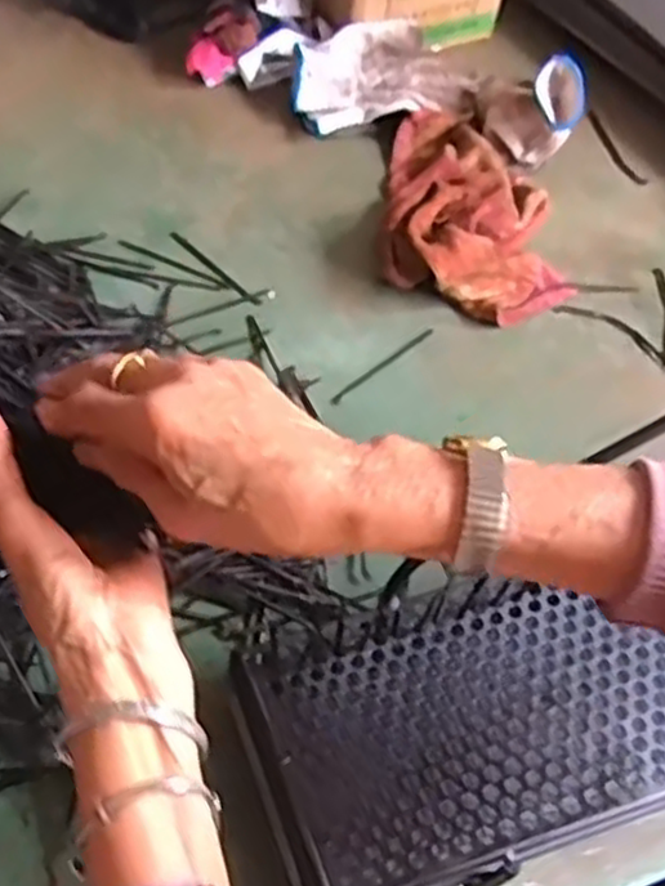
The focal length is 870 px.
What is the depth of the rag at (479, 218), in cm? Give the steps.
Edge pixels: (465, 117), (465, 315)
Physical span ≈ 16.7 cm
Span in the image = 315 − 117 = 198 px
Depth = focal length × physical span / span in the image = 870 × 16.7 / 198 = 73.4 cm
